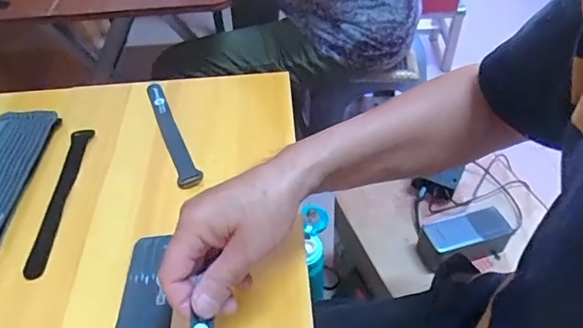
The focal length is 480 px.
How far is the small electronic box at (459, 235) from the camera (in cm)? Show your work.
Edge pixels: (419, 256), (514, 229)
Actual size ~ 15.0 cm
Apparent size = sqrt((514 - 419)**2 + (256 - 229)**2) = 99 px
Distance from the camera = focal length * actual size / apparent size = 480 * 15.0 / 99 = 72.7 cm
